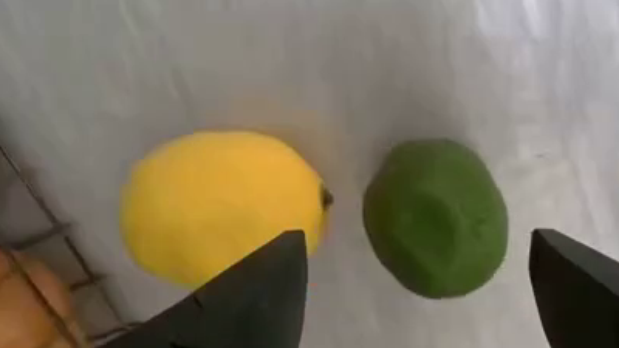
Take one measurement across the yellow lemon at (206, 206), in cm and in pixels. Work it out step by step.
Real size: about 6.5 cm
Opposite edges: (123, 231), (317, 174)
Size in the image = sqrt((317 - 123)^2 + (231 - 174)^2) = 202 px
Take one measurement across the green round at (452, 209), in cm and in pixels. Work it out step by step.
Real size: about 4.4 cm
Opposite edges: (374, 248), (497, 187)
Size in the image = sqrt((497 - 374)^2 + (248 - 187)^2) = 137 px
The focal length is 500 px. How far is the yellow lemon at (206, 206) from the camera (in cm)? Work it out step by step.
Distance = focal length * real size / size in the image = 500 * 6.5 / 202 = 16.1 cm
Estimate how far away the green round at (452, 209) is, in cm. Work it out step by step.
Distance = focal length * real size / size in the image = 500 * 4.4 / 137 = 16.1 cm
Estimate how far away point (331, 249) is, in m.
0.204
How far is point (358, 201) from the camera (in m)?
0.197
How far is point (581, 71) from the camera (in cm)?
17.7
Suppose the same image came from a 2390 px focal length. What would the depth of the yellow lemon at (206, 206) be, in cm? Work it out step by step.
Distance = focal length * real size / size in the image = 2390 * 6.5 / 202 = 76.9 cm
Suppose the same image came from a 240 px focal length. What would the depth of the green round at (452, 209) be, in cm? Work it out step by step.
Distance = focal length * real size / size in the image = 240 * 4.4 / 137 = 7.7 cm
